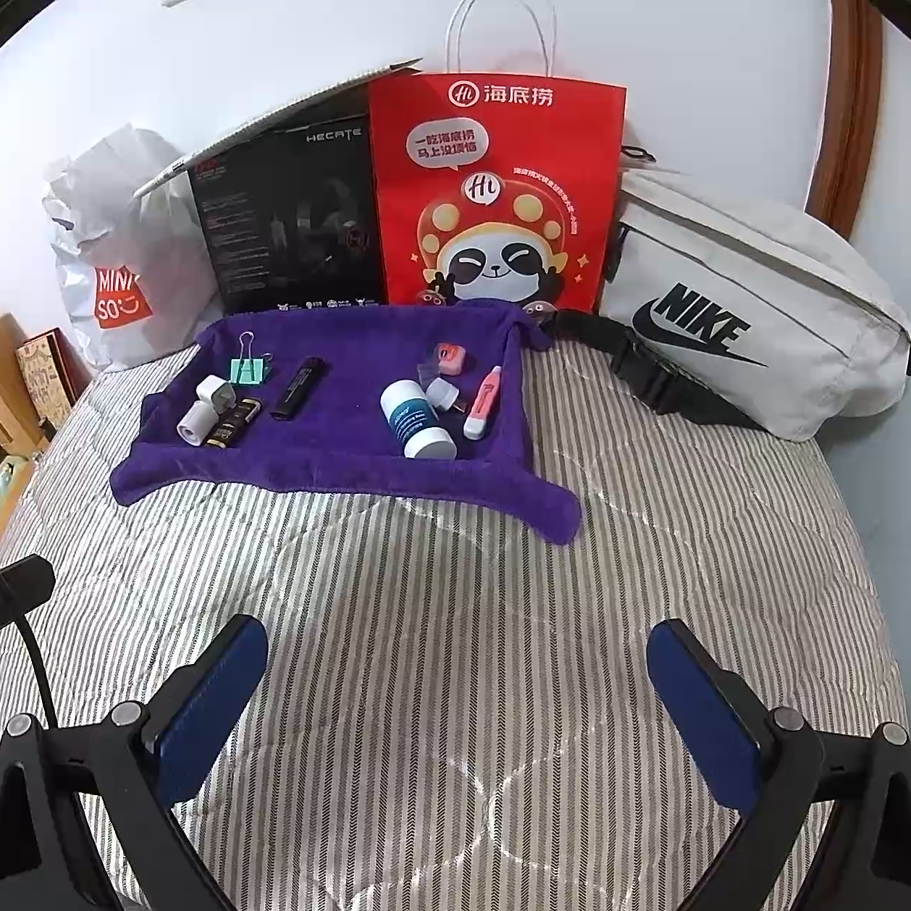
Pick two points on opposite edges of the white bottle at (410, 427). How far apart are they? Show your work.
Physical span ≈ 3.3 cm
Opposite edges: (396, 437), (434, 413)
Apparent span = √((434 − 396)² + (437 − 413)²) = 45 px
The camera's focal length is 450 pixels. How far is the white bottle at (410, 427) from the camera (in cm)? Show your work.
Depth = focal length × physical span / apparent span = 450 × 3.3 / 45 = 33.0 cm
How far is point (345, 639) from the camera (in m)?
0.262
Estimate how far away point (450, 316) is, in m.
0.419
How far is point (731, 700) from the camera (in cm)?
6.8
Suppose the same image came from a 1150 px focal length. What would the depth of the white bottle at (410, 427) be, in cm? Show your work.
Depth = focal length × physical span / apparent span = 1150 × 3.3 / 45 = 84.3 cm
